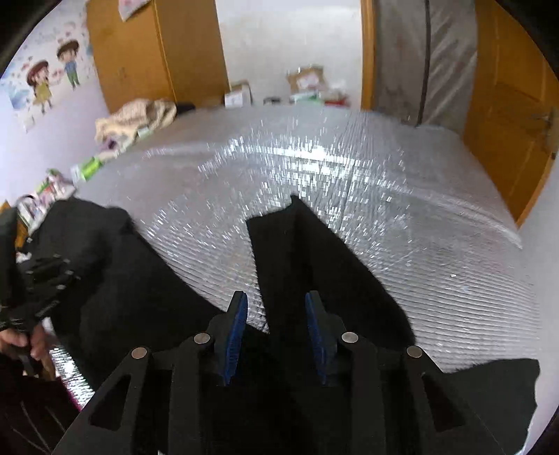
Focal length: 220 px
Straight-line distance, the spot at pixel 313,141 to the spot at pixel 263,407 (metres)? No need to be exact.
0.39
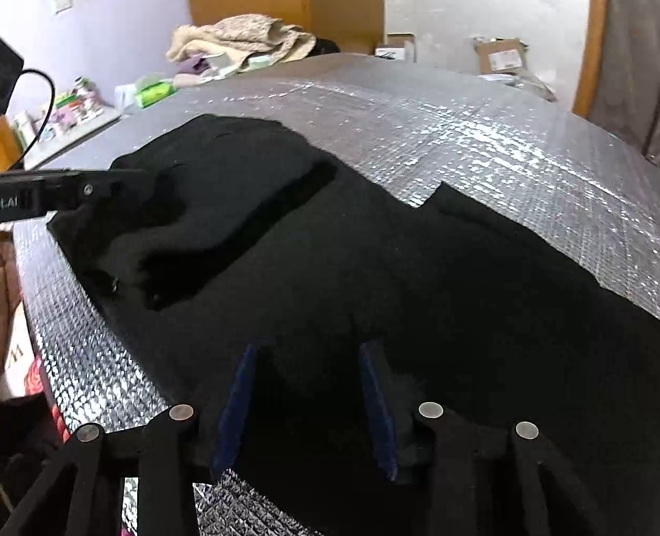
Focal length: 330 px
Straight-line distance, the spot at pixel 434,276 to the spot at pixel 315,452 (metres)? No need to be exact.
0.10
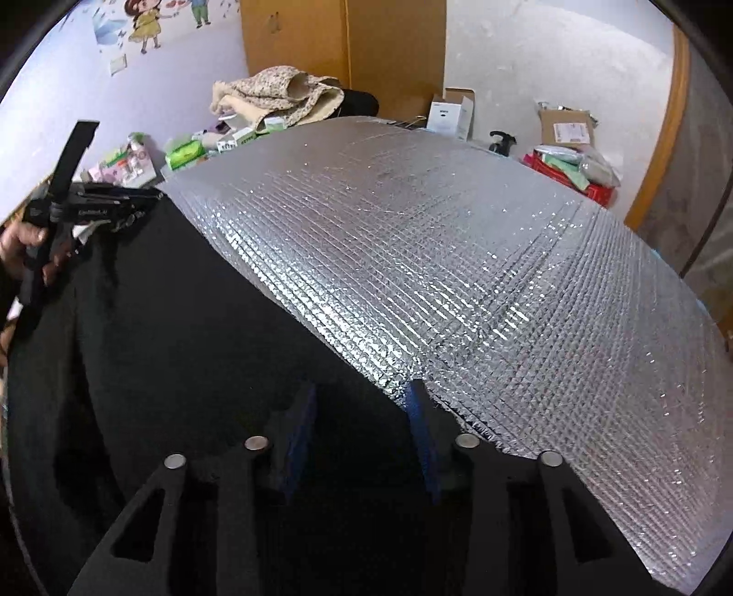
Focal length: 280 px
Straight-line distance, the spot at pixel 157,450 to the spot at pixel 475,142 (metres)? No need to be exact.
1.37
